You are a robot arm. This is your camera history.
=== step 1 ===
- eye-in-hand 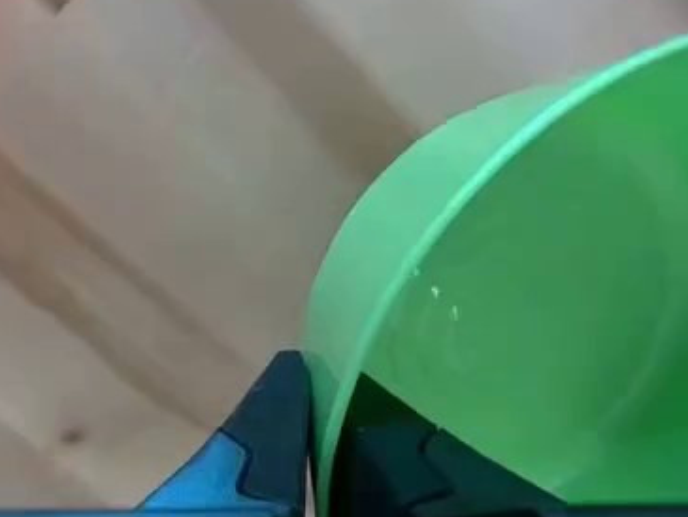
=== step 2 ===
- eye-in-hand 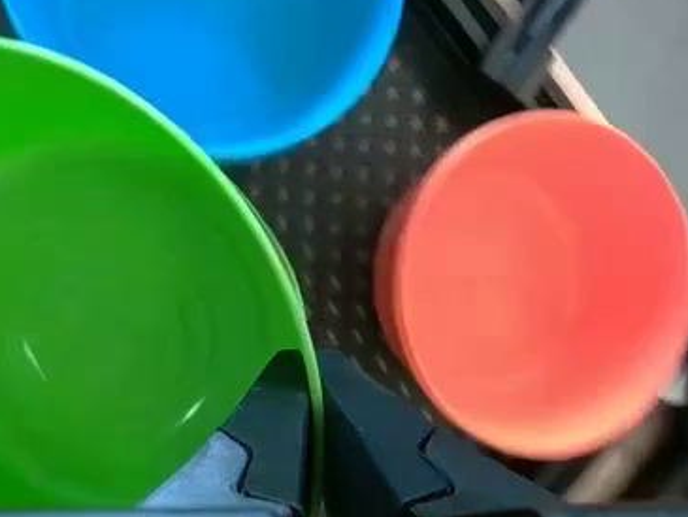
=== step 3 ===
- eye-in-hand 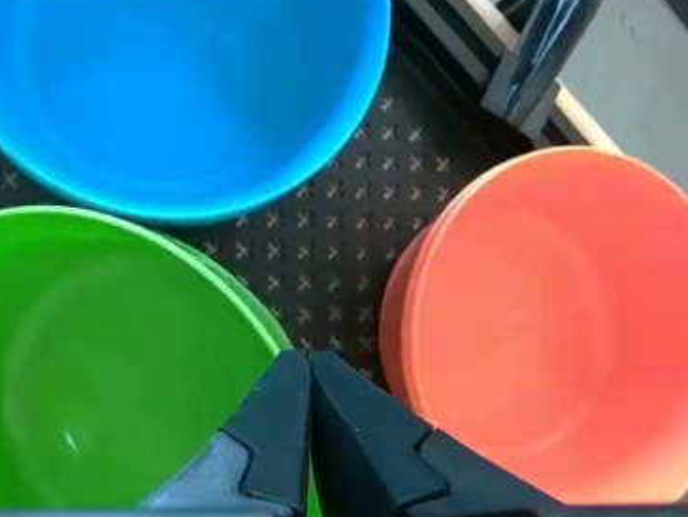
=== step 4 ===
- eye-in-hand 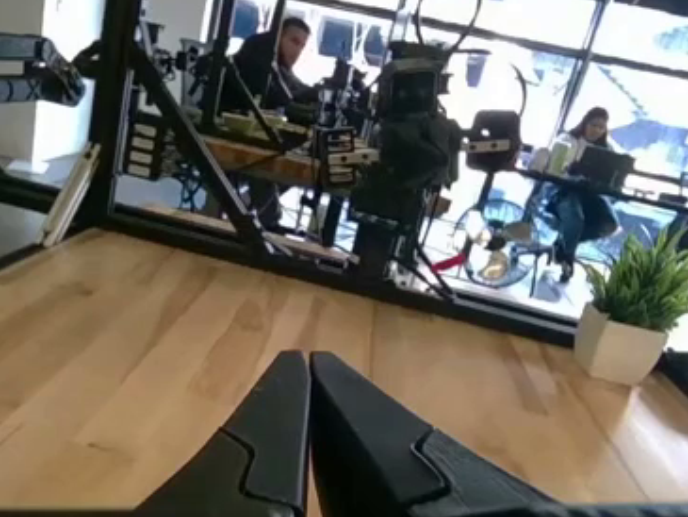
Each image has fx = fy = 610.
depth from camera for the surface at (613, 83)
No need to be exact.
187 inches.
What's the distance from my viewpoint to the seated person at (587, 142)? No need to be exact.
184 inches.
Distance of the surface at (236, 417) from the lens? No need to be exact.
3 inches.
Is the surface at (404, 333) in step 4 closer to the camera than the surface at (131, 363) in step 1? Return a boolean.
False
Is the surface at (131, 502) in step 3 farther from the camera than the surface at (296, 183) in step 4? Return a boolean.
False
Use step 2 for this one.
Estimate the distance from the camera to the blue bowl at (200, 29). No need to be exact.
9 inches.
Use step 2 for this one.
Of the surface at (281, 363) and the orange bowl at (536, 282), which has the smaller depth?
The surface at (281, 363).
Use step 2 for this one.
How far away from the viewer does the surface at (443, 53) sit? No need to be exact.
10 inches.
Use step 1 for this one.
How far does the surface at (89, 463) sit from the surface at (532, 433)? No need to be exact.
5 inches.
